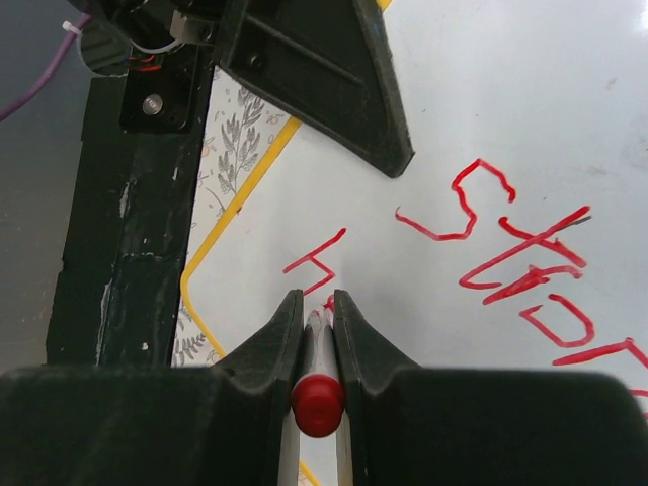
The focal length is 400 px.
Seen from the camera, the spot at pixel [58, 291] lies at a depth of 35 cm.
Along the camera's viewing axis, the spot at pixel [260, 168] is 19 cm out.
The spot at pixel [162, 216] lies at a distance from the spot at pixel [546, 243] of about 30 cm.
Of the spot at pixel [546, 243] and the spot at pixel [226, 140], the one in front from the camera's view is the spot at pixel [546, 243].
